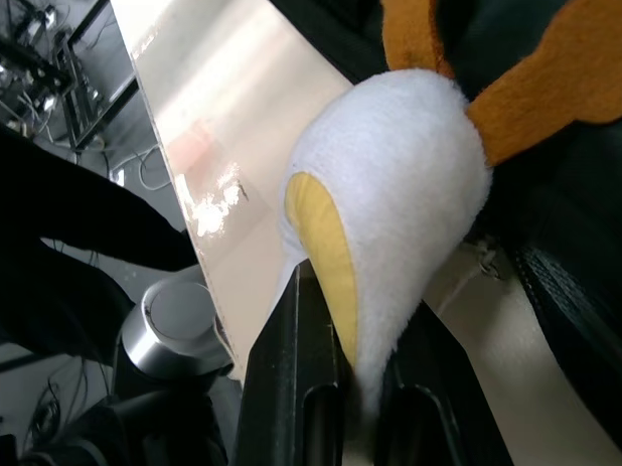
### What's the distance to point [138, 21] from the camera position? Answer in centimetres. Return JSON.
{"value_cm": 28.3}

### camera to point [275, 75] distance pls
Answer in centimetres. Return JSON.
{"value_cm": 19.8}

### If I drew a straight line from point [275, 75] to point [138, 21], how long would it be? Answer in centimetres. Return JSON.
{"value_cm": 15.7}

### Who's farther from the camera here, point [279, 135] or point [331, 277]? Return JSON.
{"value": "point [279, 135]"}

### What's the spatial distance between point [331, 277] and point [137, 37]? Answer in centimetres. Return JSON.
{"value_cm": 29.0}

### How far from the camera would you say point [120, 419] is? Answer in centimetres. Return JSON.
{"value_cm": 26.5}

